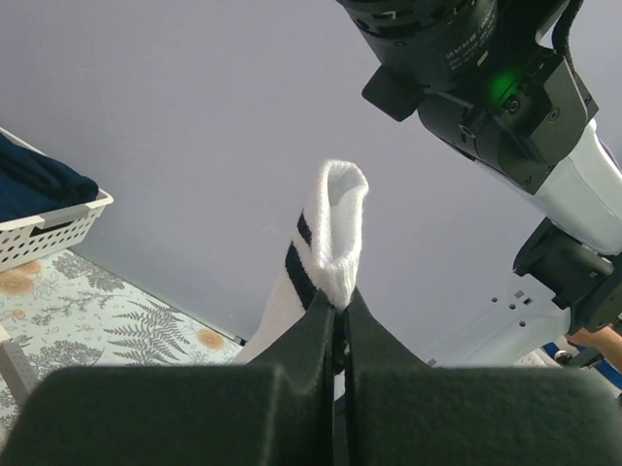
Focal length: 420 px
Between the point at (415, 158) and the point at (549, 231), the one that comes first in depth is the point at (549, 231).
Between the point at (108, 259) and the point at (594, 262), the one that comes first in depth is the point at (594, 262).
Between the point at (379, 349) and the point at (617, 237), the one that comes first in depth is the point at (379, 349).
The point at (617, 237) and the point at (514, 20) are nine inches apart.
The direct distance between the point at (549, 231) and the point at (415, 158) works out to twelve inches.
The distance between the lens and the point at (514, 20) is seven inches.
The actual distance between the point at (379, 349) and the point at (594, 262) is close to fourteen inches.
